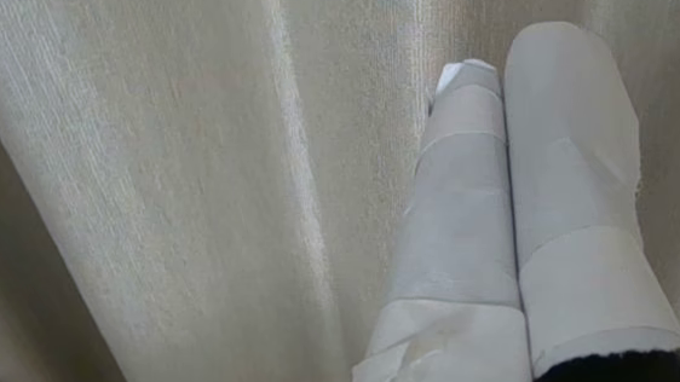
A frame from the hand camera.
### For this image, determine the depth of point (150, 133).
Estimated at 0.244 meters.

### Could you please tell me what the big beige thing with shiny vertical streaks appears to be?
It appears to be a curtain.

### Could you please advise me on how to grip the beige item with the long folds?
Gently pinch one fold.

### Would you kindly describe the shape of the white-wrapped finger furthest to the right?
It is long, with a rounded tip.

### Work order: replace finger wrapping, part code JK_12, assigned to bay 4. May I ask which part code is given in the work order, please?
The part code given is JK_12.

